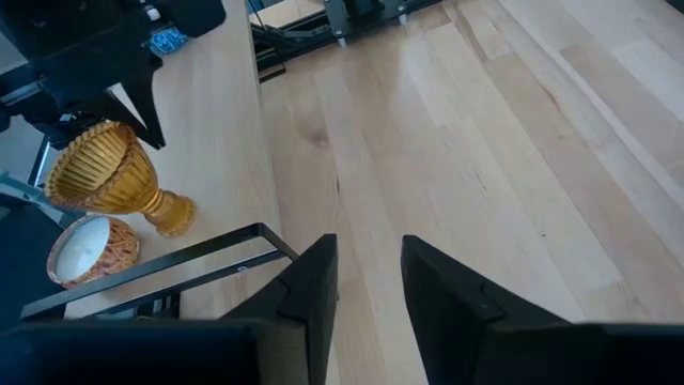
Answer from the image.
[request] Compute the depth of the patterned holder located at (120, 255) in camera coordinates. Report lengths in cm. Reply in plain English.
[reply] From the lens, the patterned holder located at (120, 255) is about 27.4 cm away.
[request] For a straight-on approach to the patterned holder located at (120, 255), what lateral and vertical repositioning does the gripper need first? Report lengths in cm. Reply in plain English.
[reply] In the plane normal to the approach direction, the tool must move to align with the patterned holder located at (120, 255) by 18.6 cm left and 8.8 cm down.
